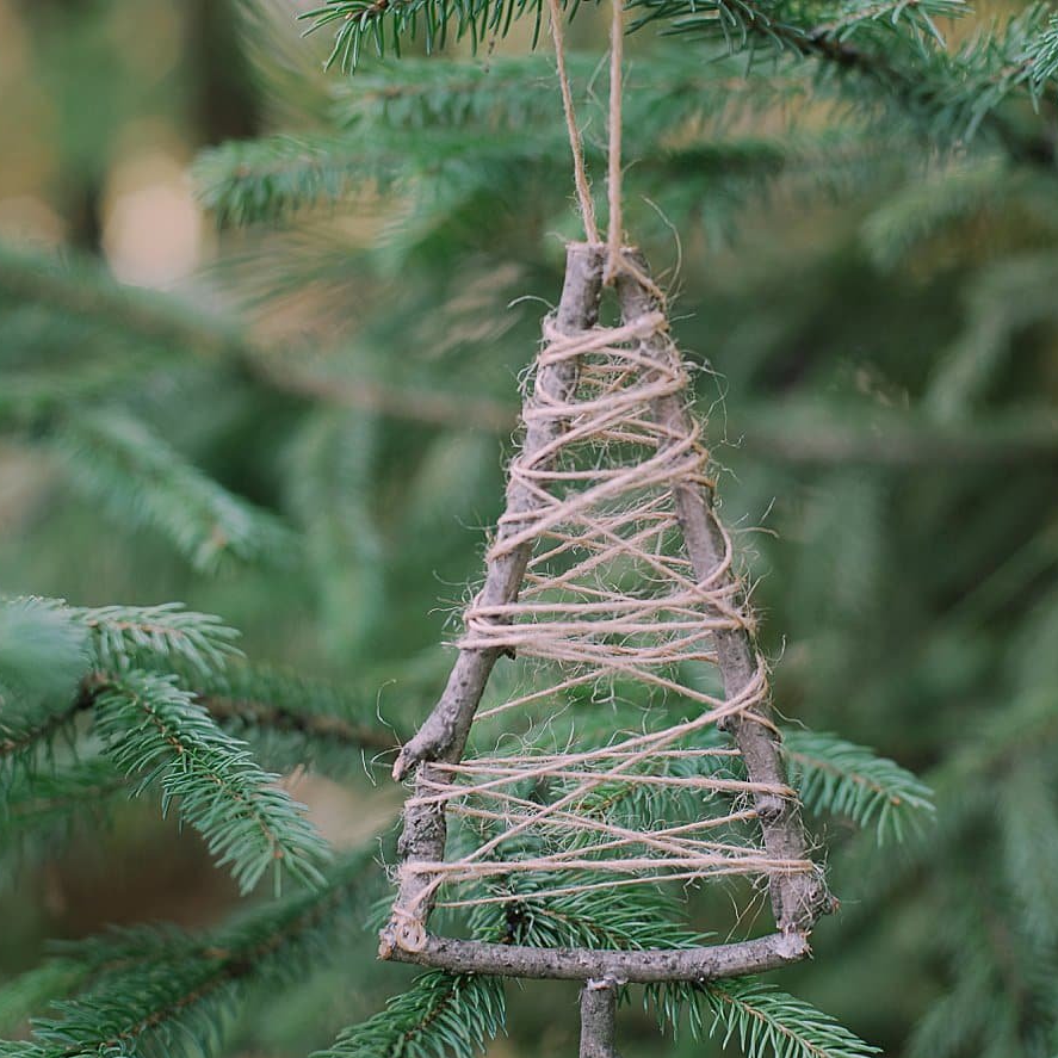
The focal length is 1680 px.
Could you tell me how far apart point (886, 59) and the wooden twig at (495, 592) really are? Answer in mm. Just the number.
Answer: 130
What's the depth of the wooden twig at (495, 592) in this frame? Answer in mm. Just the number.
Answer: 284
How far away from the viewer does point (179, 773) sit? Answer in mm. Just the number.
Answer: 282
